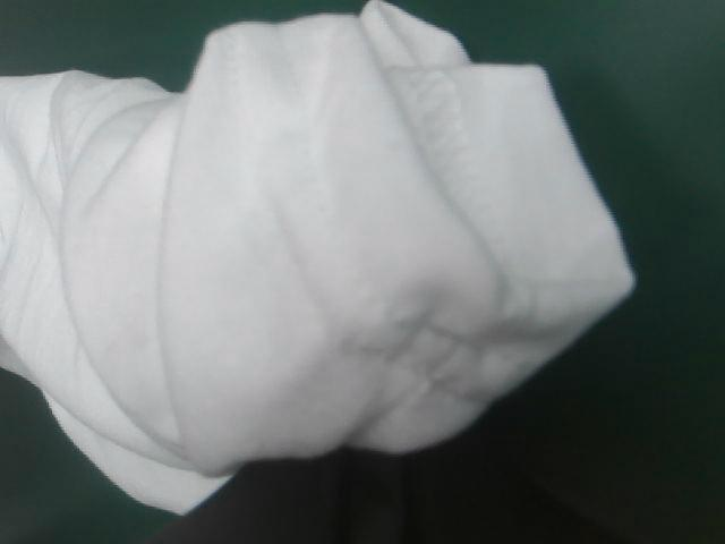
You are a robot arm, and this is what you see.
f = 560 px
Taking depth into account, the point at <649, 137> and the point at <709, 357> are 3.3 centimetres apart.
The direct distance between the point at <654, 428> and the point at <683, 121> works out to 4.7 centimetres.
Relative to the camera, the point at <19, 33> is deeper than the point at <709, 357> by 10.0 centimetres.
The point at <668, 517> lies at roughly 9.1 centimetres from the camera.
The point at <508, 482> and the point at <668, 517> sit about 3.8 centimetres from each other.
